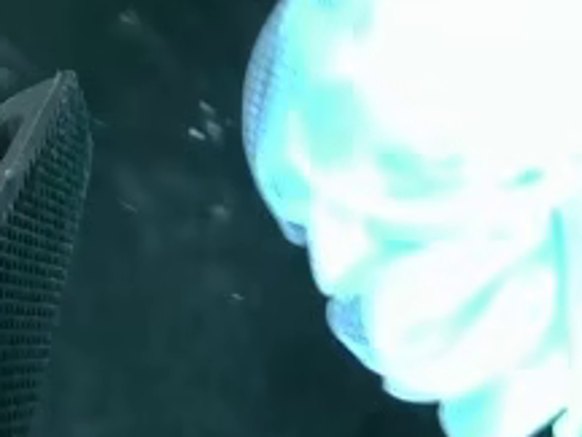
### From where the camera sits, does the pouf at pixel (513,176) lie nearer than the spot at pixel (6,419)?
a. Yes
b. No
b. No

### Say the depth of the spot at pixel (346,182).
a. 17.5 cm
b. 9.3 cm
a. 17.5 cm

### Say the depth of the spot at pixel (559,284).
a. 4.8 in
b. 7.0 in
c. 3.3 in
b. 7.0 in

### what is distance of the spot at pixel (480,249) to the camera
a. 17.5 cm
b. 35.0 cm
a. 17.5 cm

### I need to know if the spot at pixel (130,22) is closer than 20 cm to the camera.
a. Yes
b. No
b. No

